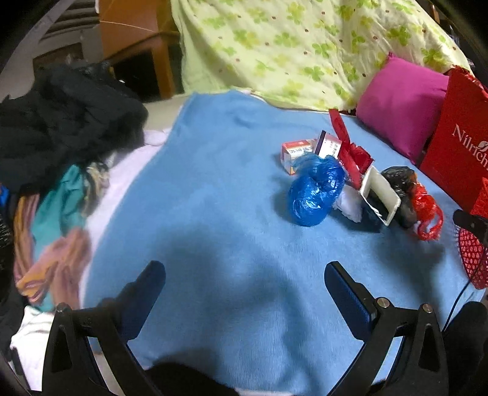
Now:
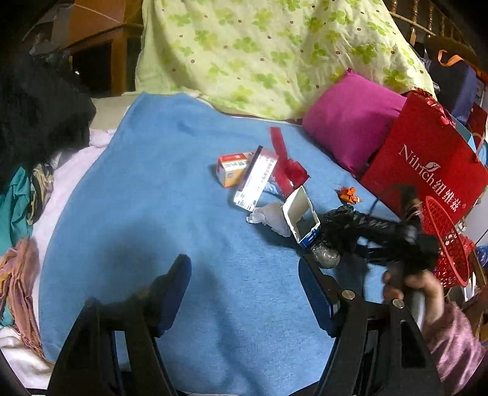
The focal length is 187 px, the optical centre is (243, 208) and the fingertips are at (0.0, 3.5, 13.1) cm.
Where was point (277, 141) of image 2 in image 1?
[338, 126]
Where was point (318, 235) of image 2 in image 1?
[396, 216]
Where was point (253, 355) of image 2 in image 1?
[322, 347]
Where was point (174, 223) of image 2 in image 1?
[242, 210]
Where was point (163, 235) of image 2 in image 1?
[230, 222]
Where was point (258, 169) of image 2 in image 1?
[324, 154]
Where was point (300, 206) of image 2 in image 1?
[377, 185]
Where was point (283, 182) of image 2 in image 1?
[349, 166]
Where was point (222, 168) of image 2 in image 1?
[287, 154]
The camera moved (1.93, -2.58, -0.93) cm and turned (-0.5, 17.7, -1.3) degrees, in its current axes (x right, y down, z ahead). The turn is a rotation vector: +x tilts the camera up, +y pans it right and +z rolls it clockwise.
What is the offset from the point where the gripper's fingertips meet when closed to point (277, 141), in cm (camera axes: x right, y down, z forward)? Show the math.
Match in image 1: (338, 126)
Lens distortion: too large to triangulate
Estimated depth ≈ 30.5 cm
Right of the camera ≈ 5.9 cm
Down from the camera ≈ -11.6 cm
Offset = (right, down, depth) - fingertips = (5.9, -11.6, 30.5) - (0.0, 3.5, 13.1) = (5.9, -15.1, 17.4) cm
Between the fingers? no
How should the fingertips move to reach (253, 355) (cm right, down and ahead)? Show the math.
Match in image 1: (322, 347)
Lens distortion: too large to triangulate
Estimated depth ≈ 17.3 cm
Right of the camera ≈ 1.2 cm
Down from the camera ≈ 17.6 cm
Offset = (right, down, depth) - fingertips = (1.2, 17.6, 17.3) - (0.0, 3.5, 13.1) = (1.2, 14.1, 4.2) cm
Between the fingers? no
